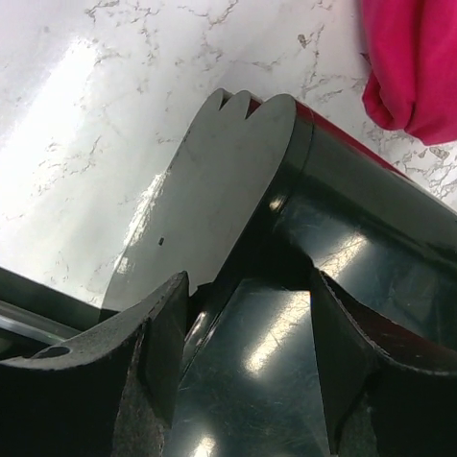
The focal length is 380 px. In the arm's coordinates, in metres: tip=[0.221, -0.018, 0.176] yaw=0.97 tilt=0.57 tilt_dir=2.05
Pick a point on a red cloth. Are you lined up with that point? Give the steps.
Red cloth: pixel (441, 53)
Spot straight below the gripper: (249, 278)
Error right in the image: about 0.180 m
Error up in the image: about 0.093 m
Image right, in the arm's axes = (cos(yaw), sin(yaw)) = (cos(0.97), sin(0.97)) = (0.565, 0.825)
Image up, in the arm's axes = (-sin(yaw), cos(yaw)) = (-0.825, 0.565)
Move = error right * image right + error up * image up = 0.180 * (0.565, 0.825) + 0.093 * (-0.825, 0.565) = (0.025, 0.201) m
New position = tip + move = (0.221, -0.018) + (0.025, 0.201) = (0.246, 0.183) m
Length of the move = sqrt(0.025^2 + 0.201^2) = 0.203 m
Lined up (within 0.02 m)? 0.203 >= 0.02, so no
